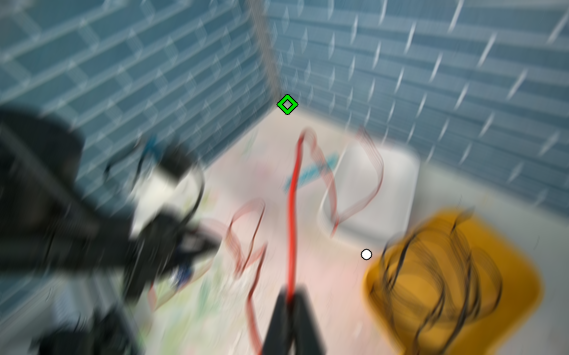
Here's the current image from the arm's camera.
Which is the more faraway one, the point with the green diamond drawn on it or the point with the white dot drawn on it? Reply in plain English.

For the point with the green diamond drawn on it versus the point with the white dot drawn on it, the deeper object is the point with the green diamond drawn on it.

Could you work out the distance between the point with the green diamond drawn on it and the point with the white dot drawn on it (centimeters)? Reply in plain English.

The distance of the point with the green diamond drawn on it from the point with the white dot drawn on it is about 55.6cm.

